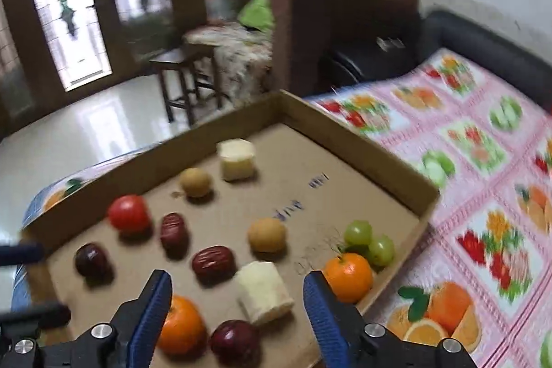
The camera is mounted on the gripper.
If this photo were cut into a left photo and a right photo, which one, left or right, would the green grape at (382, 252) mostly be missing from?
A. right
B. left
B. left
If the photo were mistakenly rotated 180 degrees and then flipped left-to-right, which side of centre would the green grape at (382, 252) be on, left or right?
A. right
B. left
A. right
